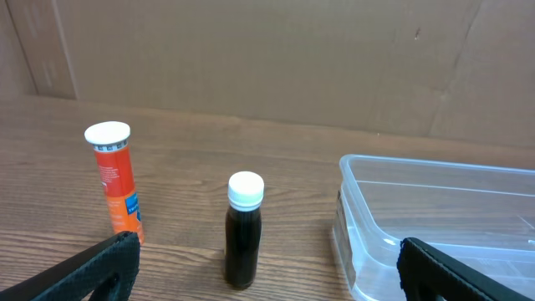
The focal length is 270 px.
Input: If someone looks at this photo as it is, which side, left or right, should they search for the container at 457,205?
Output: Right
Input: If the right half of the photo were blacked out, could you still see the part of the container at 457,205?
Output: No
